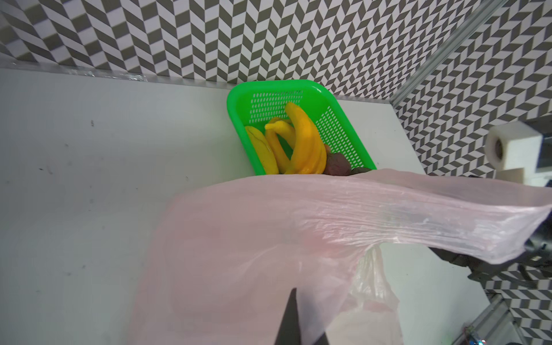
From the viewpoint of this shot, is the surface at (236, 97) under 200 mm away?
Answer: No.
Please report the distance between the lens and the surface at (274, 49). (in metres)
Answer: The z-distance from the camera to the surface at (274, 49) is 0.466 m.
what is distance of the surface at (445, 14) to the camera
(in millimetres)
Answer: From the viewpoint of this photo, the surface at (445, 14) is 515 mm away.
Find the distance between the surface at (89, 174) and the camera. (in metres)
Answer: The surface at (89, 174) sits 0.314 m from the camera.
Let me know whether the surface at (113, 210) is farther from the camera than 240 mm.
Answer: Yes.
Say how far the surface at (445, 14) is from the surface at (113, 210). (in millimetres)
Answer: Measured point to point, the surface at (445, 14) and the surface at (113, 210) are 859 mm apart.
